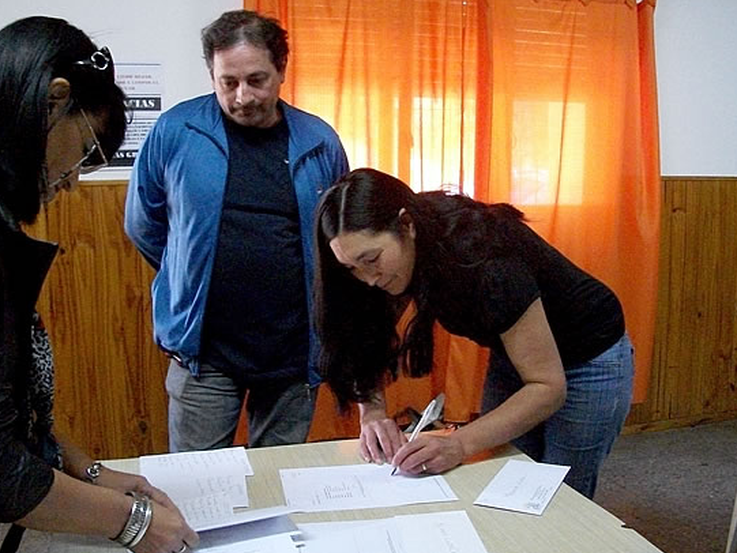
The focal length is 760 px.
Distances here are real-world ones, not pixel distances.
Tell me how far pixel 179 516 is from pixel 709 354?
3.05 meters

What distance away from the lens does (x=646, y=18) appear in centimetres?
302

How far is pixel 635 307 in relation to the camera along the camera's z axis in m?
3.15

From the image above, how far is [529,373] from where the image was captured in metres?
1.41

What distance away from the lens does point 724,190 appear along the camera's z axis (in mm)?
3369

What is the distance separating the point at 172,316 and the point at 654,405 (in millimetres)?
2416

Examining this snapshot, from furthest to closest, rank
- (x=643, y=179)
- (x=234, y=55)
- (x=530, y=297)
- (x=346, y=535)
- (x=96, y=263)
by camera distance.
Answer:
(x=643, y=179) → (x=96, y=263) → (x=234, y=55) → (x=530, y=297) → (x=346, y=535)

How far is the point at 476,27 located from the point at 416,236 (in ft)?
5.45

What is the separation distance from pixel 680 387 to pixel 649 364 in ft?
1.15

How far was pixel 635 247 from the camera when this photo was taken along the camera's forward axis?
312 centimetres

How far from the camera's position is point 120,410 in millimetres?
2718

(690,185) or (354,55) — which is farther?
(690,185)

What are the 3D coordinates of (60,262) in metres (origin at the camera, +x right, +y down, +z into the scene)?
(-1.05, -0.05, 2.59)

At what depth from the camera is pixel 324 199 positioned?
145 centimetres

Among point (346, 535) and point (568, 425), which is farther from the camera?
point (568, 425)

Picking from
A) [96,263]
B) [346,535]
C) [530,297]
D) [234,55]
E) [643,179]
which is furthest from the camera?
[643,179]

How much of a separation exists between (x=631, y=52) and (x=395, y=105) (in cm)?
103

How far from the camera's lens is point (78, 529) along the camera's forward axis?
0.96 m

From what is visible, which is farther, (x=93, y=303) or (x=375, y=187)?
(x=93, y=303)

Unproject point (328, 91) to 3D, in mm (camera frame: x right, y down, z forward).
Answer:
(-140, -655, 2676)

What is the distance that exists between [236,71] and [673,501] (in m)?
2.19

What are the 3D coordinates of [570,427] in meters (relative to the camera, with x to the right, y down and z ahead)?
(0.41, 0.31, 1.54)

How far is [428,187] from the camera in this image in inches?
114
